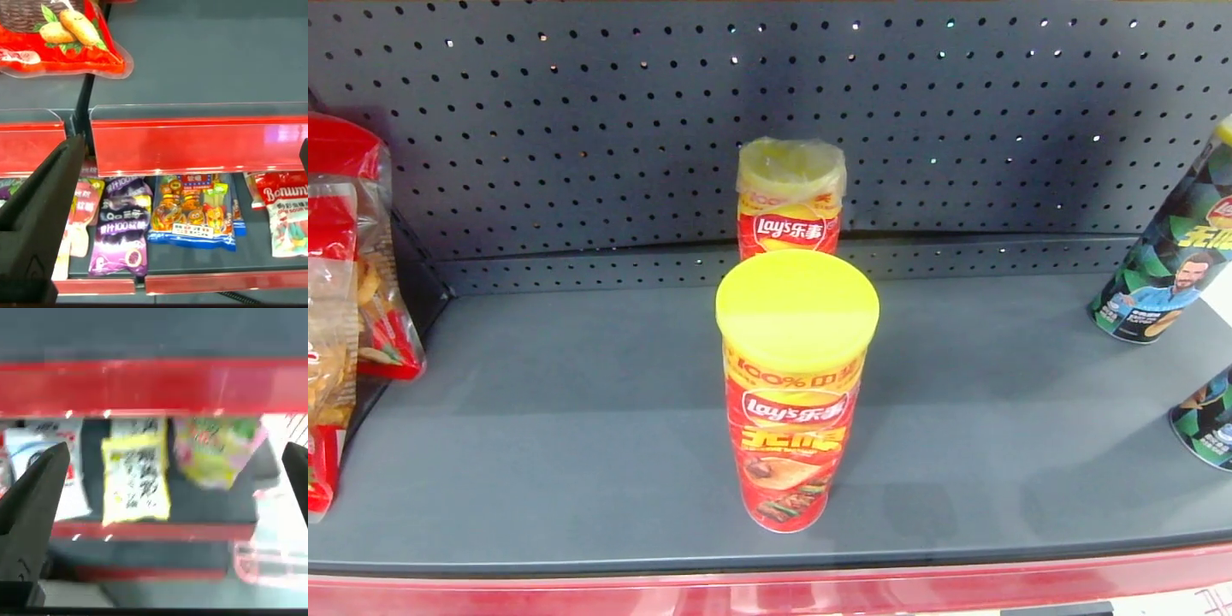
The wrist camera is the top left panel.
[request] Could you tell me the width of the purple packet @ <124, 227>?
[reply] 8.9 centimetres
[request] Which object has the greater depth, the purple packet @ <124, 227> or the red snack bag @ <2, 34>?
[reply] The purple packet
[request] Measure the purple packet @ <124, 227> for me, longest side.
[reply] 13.2 centimetres
